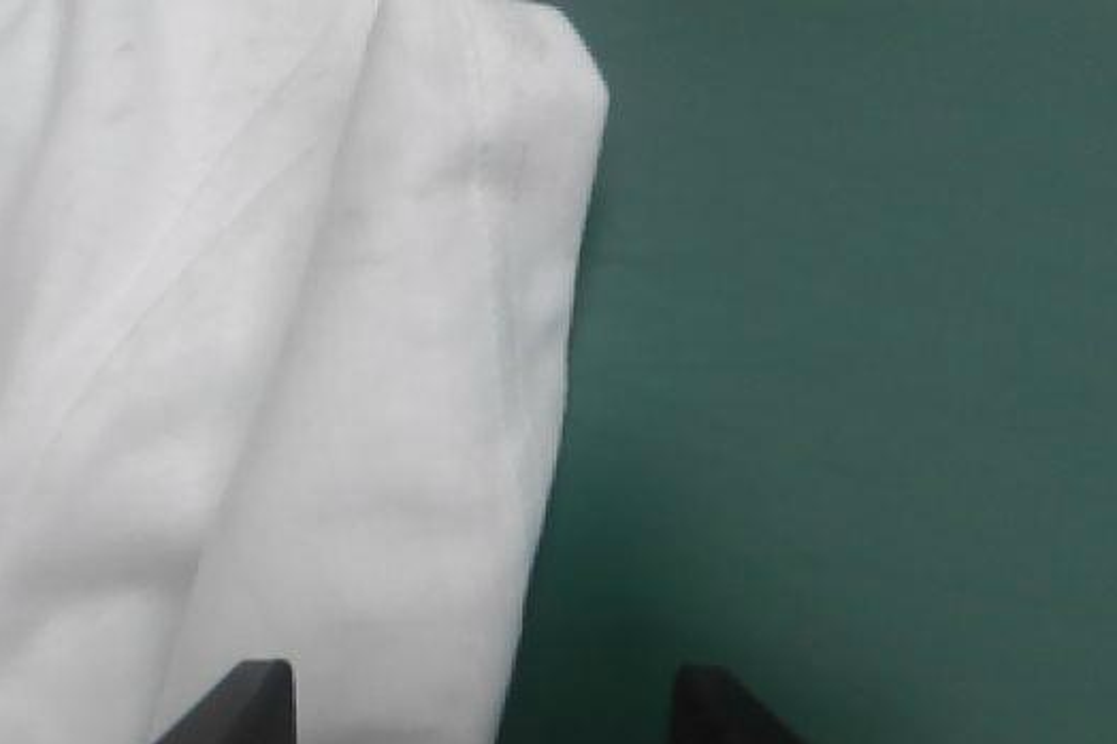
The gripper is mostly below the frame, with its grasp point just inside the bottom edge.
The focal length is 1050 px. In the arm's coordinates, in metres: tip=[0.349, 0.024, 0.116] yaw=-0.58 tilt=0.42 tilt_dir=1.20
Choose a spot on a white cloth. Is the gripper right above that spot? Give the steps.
White cloth: at (180, 297)
Spot straight below the gripper: (494, 700)
Error right in the picture ≈ -0.052 m
Error up in the picture ≈ 0.059 m
Picture right, in the arm's axes = (cos(yaw), sin(yaw)) = (cos(-0.58), sin(-0.58)) = (0.836, -0.548)
Picture up, in the arm's axes = (-sin(yaw), cos(yaw)) = (0.548, 0.836)
Move = error right × picture right + error up × picture up = -0.052 × (0.836, -0.548) + 0.059 × (0.548, 0.836) = (-0.011, 0.078) m
New position = tip + move = (0.349, 0.024) + (-0.011, 0.078) = (0.338, 0.102) m
Length of the move = √((-0.011)² + 0.078²) = 0.079 m
Lined up (within 0.02 m)? 0.079 ≥ 0.02, so no
